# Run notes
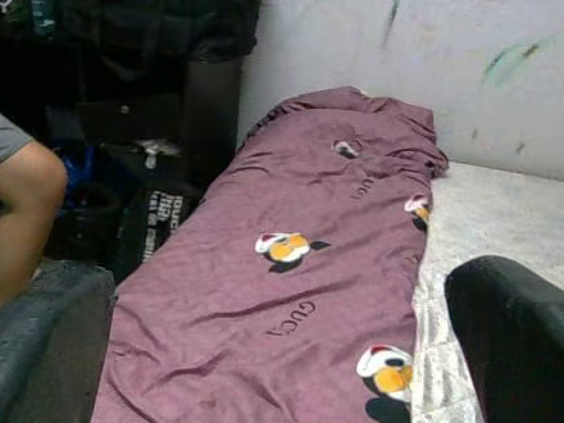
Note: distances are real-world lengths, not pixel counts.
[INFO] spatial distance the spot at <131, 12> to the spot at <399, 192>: 668 millimeters
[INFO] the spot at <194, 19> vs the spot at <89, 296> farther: the spot at <194, 19>
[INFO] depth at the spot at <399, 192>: 1099 millimeters
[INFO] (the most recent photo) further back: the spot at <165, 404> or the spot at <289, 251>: the spot at <289, 251>
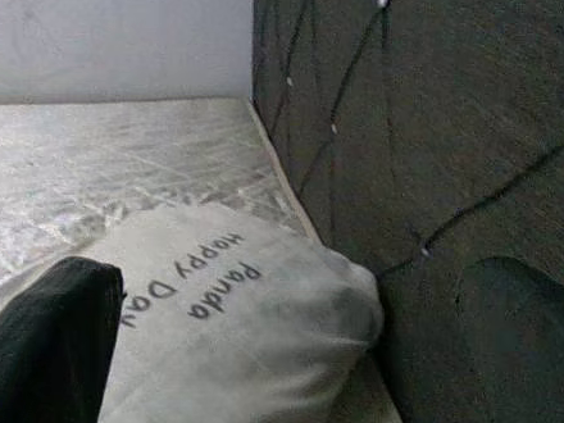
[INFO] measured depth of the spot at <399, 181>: 483 millimeters
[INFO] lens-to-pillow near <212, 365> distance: 351 millimeters
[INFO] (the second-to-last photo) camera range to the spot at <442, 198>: 1182 millimeters
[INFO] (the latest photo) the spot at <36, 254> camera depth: 704 millimeters
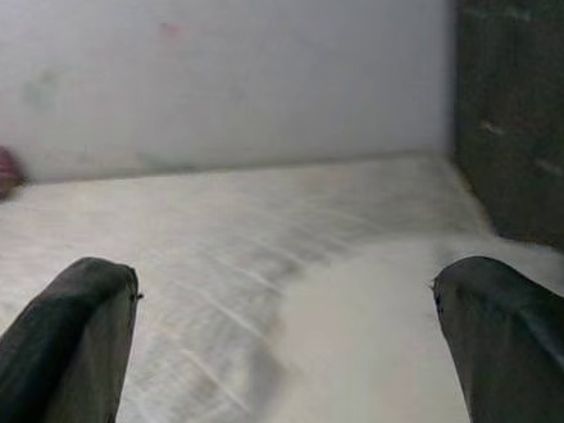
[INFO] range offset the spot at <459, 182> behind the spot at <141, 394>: 510 millimeters
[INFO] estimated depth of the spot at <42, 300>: 73 millimeters
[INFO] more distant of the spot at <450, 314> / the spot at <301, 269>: the spot at <301, 269>
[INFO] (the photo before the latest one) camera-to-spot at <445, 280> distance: 407 millimeters
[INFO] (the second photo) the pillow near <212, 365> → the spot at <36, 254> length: 462 millimeters
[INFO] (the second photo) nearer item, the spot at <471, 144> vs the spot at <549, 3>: the spot at <549, 3>
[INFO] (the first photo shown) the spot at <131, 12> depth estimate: 1089 millimeters
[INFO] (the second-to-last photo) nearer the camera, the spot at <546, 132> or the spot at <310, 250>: the spot at <546, 132>
